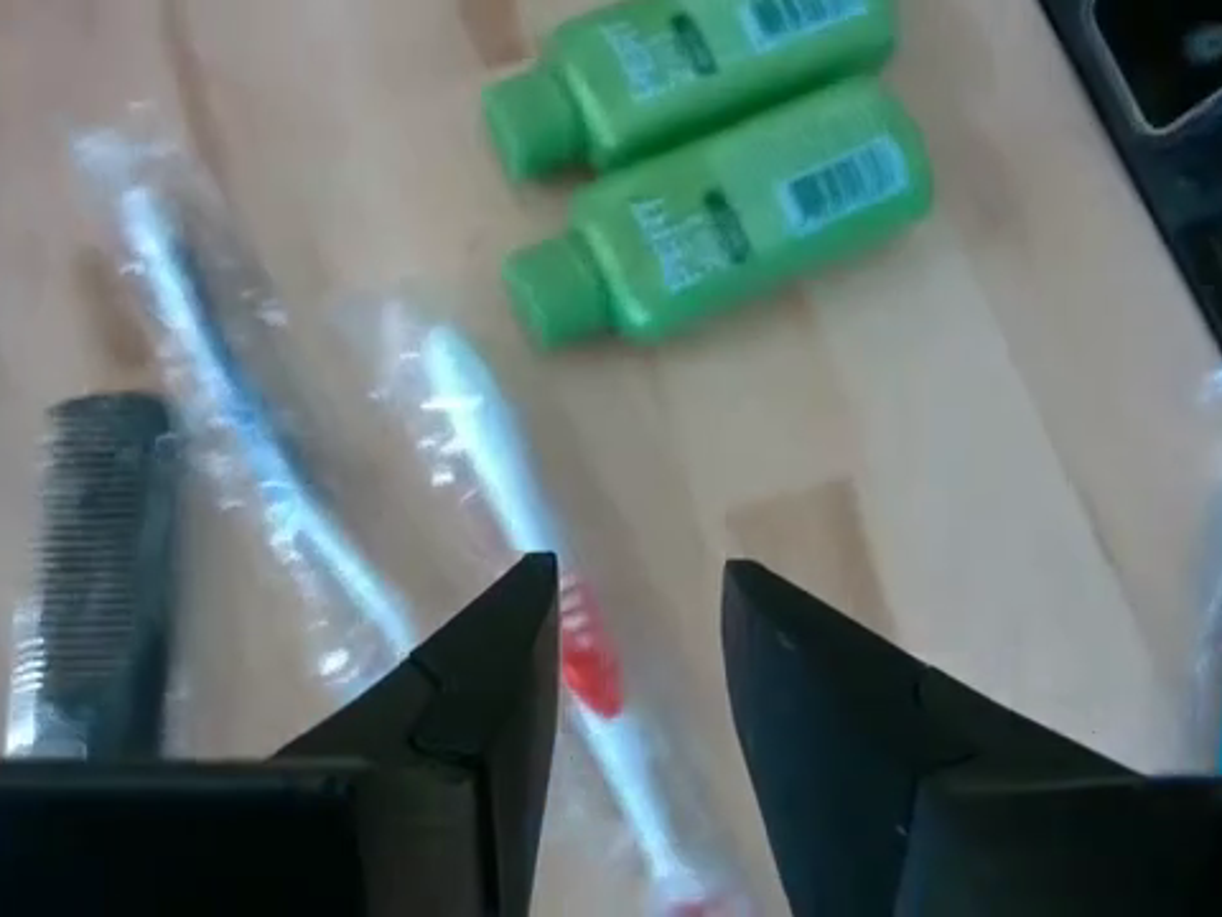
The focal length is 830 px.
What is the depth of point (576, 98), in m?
0.201
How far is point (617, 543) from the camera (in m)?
0.200
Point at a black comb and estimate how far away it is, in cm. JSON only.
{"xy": [105, 574], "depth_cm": 18.9}
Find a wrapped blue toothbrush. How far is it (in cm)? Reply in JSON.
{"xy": [220, 383], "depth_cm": 20.1}
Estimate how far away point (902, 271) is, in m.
0.224
